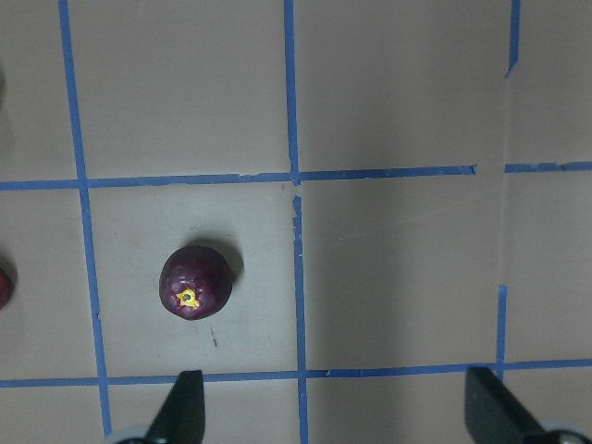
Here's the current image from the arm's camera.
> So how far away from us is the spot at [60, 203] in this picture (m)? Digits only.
0.482
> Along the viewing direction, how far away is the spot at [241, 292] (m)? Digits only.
0.501
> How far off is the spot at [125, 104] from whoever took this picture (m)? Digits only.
0.466
